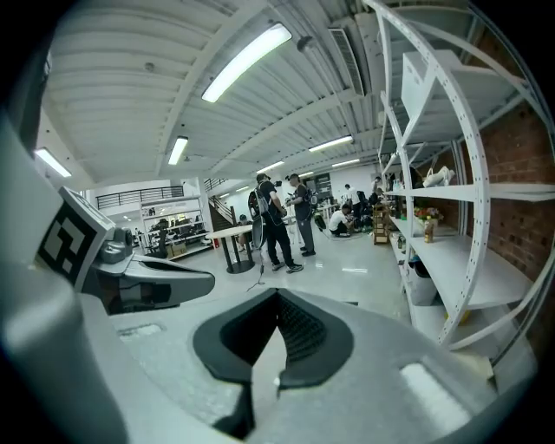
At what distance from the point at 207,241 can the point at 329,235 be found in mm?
3782

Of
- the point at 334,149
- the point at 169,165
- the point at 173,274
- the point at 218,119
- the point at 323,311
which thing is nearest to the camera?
the point at 323,311

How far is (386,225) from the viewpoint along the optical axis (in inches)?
89.99

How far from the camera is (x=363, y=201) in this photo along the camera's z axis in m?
4.14

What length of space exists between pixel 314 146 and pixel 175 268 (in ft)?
12.76

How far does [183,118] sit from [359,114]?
360.2 centimetres

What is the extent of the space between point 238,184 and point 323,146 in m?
3.09

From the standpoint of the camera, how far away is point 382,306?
894 mm

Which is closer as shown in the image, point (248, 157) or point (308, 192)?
point (308, 192)

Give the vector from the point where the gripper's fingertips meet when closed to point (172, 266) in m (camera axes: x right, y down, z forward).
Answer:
(-0.126, 0.000, 0.026)

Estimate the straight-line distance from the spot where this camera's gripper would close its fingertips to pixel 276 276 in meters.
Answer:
1.94

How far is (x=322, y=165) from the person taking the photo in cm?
454.6

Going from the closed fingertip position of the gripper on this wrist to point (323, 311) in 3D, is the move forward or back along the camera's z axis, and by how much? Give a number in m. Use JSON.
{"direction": "back", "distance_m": 0.042}

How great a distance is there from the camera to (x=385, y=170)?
1.82 metres

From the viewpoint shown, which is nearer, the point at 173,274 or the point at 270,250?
the point at 173,274

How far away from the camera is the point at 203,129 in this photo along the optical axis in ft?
6.85

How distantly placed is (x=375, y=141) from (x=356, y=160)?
987mm

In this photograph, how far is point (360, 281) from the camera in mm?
1357

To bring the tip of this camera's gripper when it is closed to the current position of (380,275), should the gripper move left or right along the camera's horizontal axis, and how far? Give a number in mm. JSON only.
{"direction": "right", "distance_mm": 1276}

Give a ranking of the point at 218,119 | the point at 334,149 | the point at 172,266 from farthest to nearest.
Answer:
the point at 334,149, the point at 218,119, the point at 172,266

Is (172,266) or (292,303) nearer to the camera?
(292,303)

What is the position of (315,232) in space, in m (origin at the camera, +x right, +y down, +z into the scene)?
(1.137, 0.276, 4.018)

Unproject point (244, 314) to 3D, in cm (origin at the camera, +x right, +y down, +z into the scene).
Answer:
(-2.0, 5.3, 6.6)

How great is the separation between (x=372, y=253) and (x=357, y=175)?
11.646 ft

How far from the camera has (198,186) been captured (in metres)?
4.06

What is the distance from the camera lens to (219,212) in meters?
4.89

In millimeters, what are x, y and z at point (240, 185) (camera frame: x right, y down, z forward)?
(-1420, -1446, 4660)
